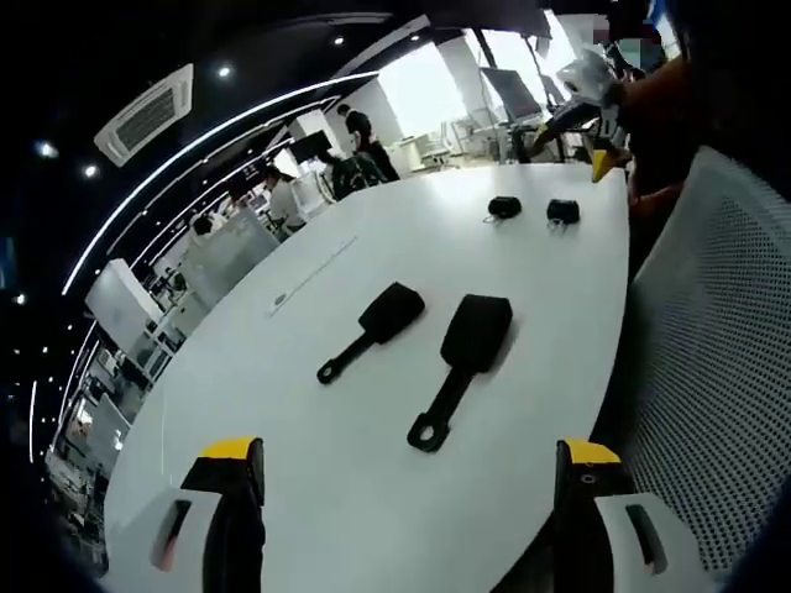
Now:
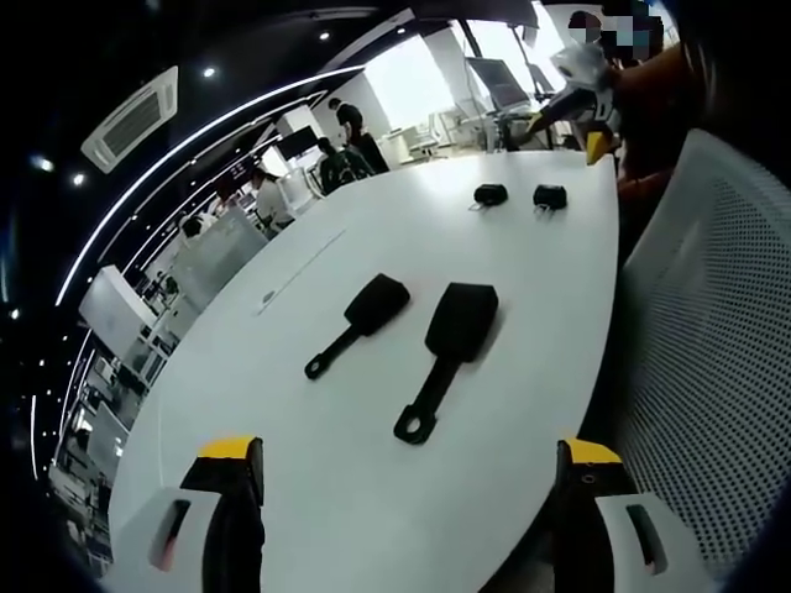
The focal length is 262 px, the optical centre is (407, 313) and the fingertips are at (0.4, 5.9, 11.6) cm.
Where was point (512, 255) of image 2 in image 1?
[526, 268]
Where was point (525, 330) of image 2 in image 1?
[538, 343]
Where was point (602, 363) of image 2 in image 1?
[611, 376]
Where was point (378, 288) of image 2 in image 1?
[393, 296]
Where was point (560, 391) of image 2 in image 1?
[571, 402]
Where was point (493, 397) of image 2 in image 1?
[506, 407]
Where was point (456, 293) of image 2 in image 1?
[472, 305]
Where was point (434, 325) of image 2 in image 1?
[449, 336]
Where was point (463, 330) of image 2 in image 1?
[478, 342]
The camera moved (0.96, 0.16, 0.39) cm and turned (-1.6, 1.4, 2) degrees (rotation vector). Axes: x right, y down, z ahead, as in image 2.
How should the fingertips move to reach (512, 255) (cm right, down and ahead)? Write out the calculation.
Match in image 1: (526, 268)
Lens distortion: small
With the camera's turn undone = (526, 268) rotated by (1.6, -1.4, -2) degrees = (517, 257)
Disparity in x = 517 - 512 = 5 px, too small to triangulate
Estimated depth ≈ 30.0 cm
Right of the camera ≈ 12.9 cm
Down from the camera ≈ -7.3 cm
From the fingertips = (right, down, depth) - fingertips = (12.9, -7.3, 30.0) - (0.4, 5.9, 11.6) = (12.5, -13.2, 18.4) cm
Between the fingers? no
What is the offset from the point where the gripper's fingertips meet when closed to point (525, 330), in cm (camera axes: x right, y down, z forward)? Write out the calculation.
Match in image 1: (538, 343)
Lens distortion: small
With the camera's turn undone = (538, 343) rotated by (1.6, -1.4, -2) degrees = (531, 331)
Disparity in x = 531 - 525 = 6 px, too small to triangulate
Estimated depth ≈ 22.4 cm
Right of the camera ≈ 10.9 cm
Down from the camera ≈ 1.5 cm
From the fingertips = (right, down, depth) - fingertips = (10.9, 1.5, 22.4) - (0.4, 5.9, 11.6) = (10.5, -4.4, 10.8) cm
Between the fingers? no
